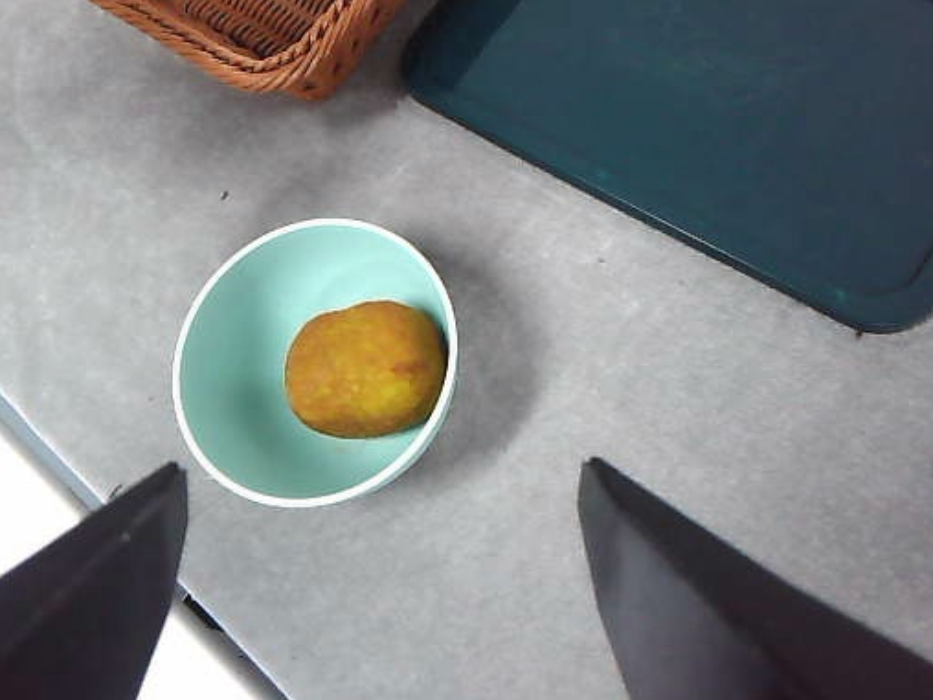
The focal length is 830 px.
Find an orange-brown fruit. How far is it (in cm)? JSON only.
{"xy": [368, 372], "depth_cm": 32.6}
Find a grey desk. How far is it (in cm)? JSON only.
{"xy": [52, 144], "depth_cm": 48.7}
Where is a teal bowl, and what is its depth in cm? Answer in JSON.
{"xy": [215, 386], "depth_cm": 35.7}
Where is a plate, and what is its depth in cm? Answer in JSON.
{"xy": [696, 72], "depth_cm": 38.3}
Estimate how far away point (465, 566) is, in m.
0.34
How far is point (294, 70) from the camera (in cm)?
37.7
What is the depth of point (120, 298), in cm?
43.3
